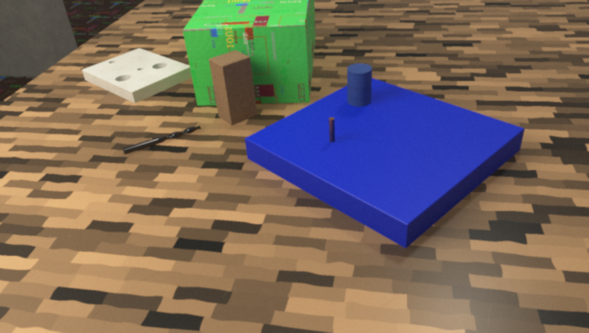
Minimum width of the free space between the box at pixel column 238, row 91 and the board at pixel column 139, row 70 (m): 0.103
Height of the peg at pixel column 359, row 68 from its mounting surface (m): 0.034
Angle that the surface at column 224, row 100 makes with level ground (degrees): 89
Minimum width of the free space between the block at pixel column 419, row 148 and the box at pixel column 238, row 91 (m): 0.055
